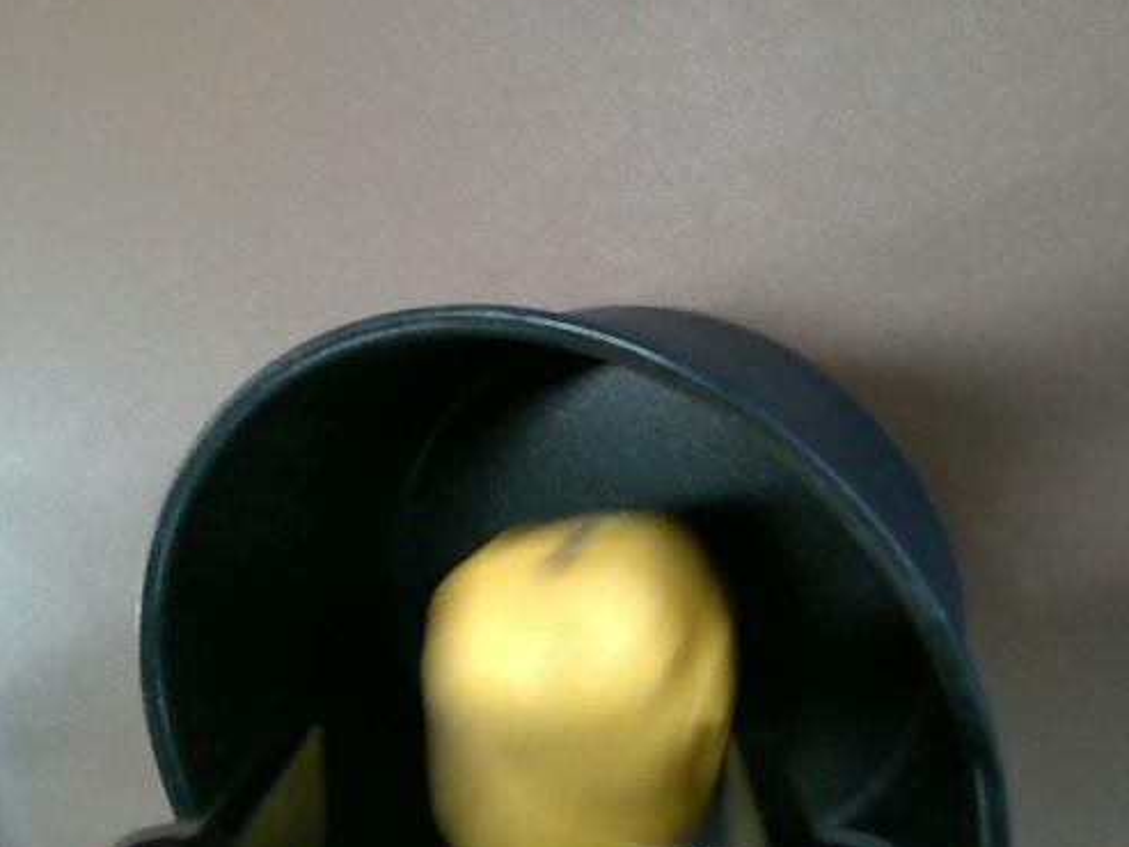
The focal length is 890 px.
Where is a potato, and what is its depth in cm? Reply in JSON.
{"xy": [580, 703], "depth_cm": 16.6}
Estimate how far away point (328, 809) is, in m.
0.203
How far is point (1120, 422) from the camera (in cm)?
18.6
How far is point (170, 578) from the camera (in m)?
0.179
